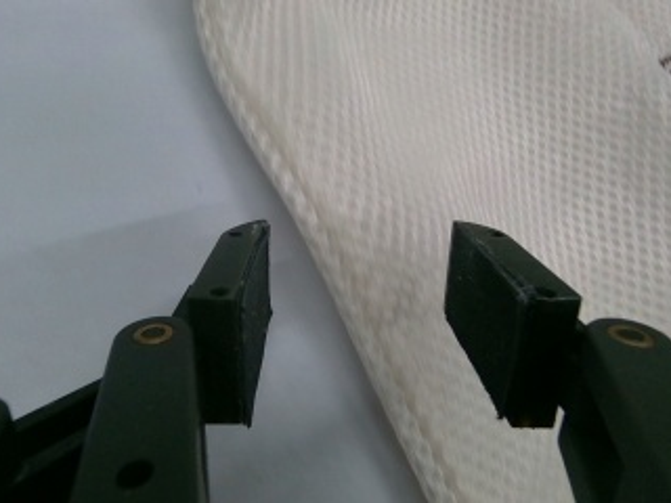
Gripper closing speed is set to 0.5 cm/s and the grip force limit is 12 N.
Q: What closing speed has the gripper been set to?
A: 0.5 cm/s
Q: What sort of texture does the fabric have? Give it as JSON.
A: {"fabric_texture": "waffle-like grid of small dimples"}
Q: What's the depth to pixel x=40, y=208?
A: The distance from the camera to pixel x=40, y=208 is 11.1 cm.
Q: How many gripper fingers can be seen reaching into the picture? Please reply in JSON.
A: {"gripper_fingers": 2}
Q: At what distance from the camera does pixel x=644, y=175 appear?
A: Measured from the camera, pixel x=644, y=175 is 18.1 cm away.
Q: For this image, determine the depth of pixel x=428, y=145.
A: Relative to the camera, pixel x=428, y=145 sits at a depth of 15.4 cm.
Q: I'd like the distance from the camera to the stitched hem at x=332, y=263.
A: Along the camera's viewing axis, the stitched hem at x=332, y=263 is 11.3 cm out.
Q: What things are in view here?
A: A pale textured cloth on a light, smooth surface, with dark gripper fingers in front.
